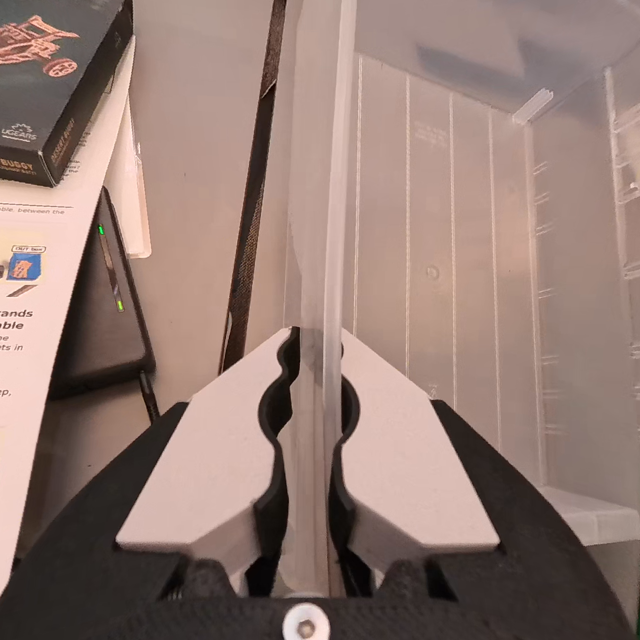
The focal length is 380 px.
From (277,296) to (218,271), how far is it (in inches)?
1.70

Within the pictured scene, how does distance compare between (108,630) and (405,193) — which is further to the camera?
(405,193)

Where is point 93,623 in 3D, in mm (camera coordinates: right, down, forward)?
(-32, 43, 47)

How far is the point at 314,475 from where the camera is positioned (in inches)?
4.68

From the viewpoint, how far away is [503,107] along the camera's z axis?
0.949ft

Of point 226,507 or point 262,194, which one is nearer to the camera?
point 226,507

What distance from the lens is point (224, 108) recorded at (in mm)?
331

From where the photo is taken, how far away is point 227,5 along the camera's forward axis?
0.388 m

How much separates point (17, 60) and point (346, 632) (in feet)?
1.133

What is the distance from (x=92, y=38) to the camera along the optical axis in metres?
0.281

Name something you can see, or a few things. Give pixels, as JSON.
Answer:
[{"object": "large clear plastic drawer", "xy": [494, 255]}]

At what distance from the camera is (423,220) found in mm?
244

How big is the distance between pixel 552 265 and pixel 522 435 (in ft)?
0.379

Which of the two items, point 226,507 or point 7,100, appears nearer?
point 226,507

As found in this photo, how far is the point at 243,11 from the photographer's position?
1.279 feet

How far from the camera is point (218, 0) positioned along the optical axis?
38.8 cm

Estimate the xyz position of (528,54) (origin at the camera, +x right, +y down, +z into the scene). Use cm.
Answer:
(12.7, -16.0, 26.0)

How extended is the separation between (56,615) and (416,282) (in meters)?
0.215
